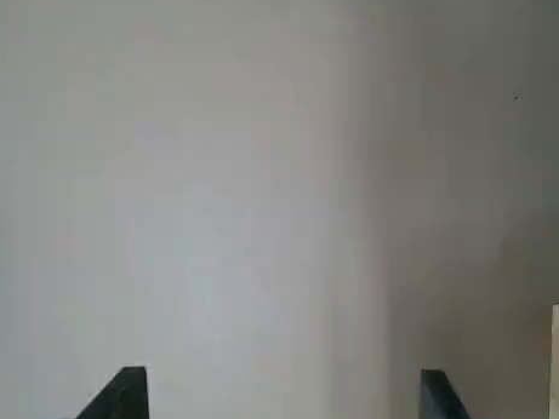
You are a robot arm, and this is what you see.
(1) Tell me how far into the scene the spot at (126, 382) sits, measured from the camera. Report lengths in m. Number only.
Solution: 0.130
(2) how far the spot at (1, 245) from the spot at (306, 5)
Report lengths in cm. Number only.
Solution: 47.3
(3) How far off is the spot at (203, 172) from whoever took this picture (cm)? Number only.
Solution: 57.8
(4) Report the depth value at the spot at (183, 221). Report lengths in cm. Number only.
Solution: 58.8
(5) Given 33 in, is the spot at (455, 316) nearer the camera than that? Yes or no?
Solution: yes
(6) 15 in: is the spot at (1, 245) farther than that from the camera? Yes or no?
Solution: yes
